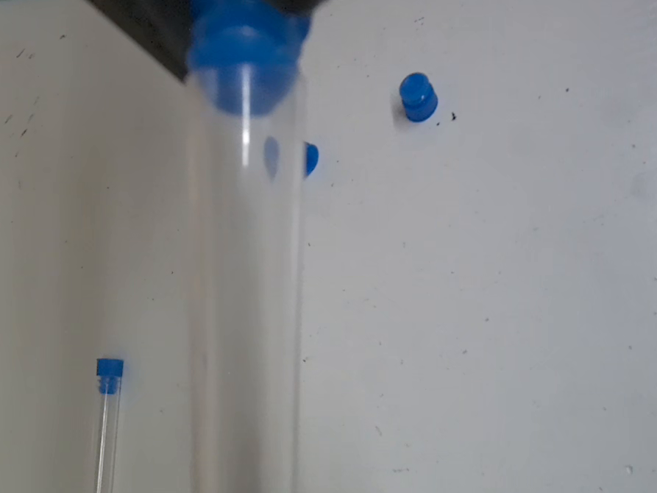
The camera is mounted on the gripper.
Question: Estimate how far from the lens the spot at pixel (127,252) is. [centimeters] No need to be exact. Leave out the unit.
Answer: 33

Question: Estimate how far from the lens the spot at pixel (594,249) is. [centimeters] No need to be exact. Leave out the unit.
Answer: 22

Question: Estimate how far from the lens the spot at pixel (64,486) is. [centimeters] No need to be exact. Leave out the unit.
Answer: 29

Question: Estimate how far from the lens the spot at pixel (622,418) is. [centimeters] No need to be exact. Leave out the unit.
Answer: 20

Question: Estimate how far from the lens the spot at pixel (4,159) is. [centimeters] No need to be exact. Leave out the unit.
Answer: 43

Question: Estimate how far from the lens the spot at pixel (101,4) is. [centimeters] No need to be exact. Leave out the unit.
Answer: 7

